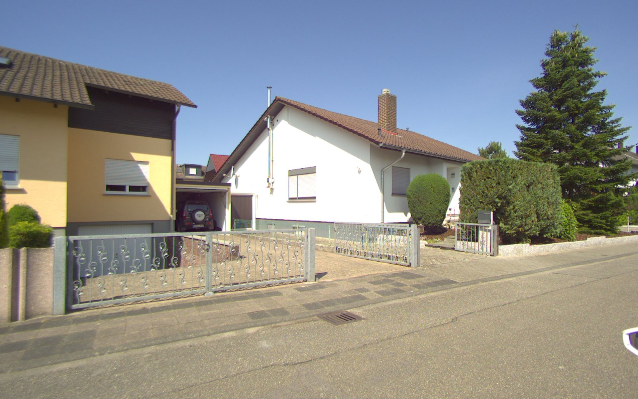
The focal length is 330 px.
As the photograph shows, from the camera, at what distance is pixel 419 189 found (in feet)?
43.4

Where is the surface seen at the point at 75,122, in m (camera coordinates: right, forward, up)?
(-8.74, 11.63, 2.70)

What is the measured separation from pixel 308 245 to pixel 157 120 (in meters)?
10.1

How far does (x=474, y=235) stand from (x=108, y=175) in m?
13.8

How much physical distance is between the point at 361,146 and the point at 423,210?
3.64m

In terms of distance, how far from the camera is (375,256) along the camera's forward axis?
8.68m

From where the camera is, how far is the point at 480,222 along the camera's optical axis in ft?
34.6

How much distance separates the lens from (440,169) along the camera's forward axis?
52.6ft

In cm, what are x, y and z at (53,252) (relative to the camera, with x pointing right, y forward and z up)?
(-370, 452, -66)

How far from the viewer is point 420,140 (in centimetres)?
1620

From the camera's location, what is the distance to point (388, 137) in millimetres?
12658

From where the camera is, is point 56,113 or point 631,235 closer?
point 56,113

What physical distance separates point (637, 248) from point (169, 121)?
59.4 feet

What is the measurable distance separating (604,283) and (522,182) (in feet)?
16.5

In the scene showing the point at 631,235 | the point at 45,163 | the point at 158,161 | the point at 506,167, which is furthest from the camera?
the point at 631,235

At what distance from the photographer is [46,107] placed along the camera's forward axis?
876 cm

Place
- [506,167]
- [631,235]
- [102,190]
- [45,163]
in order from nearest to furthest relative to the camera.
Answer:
1. [45,163]
2. [506,167]
3. [102,190]
4. [631,235]

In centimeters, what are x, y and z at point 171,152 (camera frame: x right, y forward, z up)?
(-627, 1370, 199)

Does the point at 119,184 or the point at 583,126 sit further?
the point at 583,126

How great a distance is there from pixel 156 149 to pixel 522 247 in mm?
14030

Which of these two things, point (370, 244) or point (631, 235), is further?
point (631, 235)

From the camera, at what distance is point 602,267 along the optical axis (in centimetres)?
779

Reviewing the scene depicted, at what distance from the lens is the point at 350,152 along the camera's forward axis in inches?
569
